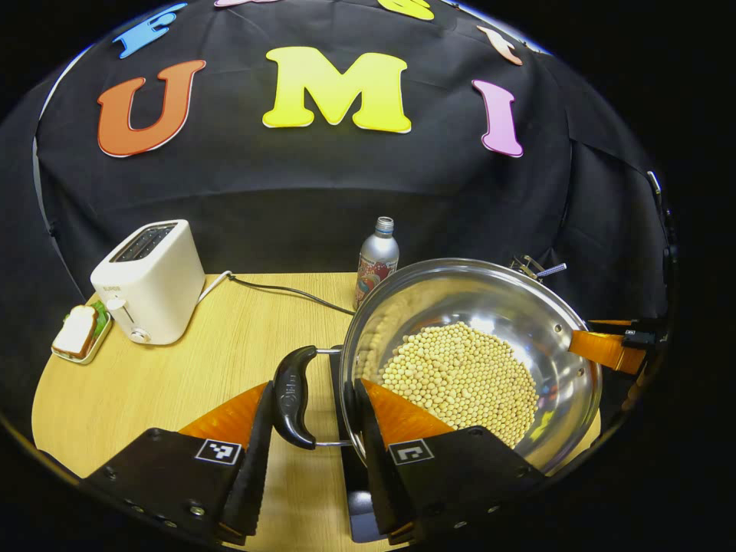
Q1. the surface at (x=169, y=174) vs the surface at (x=211, y=360), which is further away
a: the surface at (x=211, y=360)
b: the surface at (x=169, y=174)
A1. b

Q2. What's the distance from my viewpoint to the surface at (x=387, y=440)?
a: 8 cm
b: 1 cm
c: 4 cm
d: 2 cm
A2. a

Q3. The surface at (x=398, y=307) and the surface at (x=456, y=113): which of them is farther from the lens?
a: the surface at (x=456, y=113)
b: the surface at (x=398, y=307)
A3. a

Q4. Of the surface at (x=434, y=308) and the surface at (x=234, y=368), which lies nearer to the camera?
a: the surface at (x=434, y=308)
b: the surface at (x=234, y=368)
A4. a

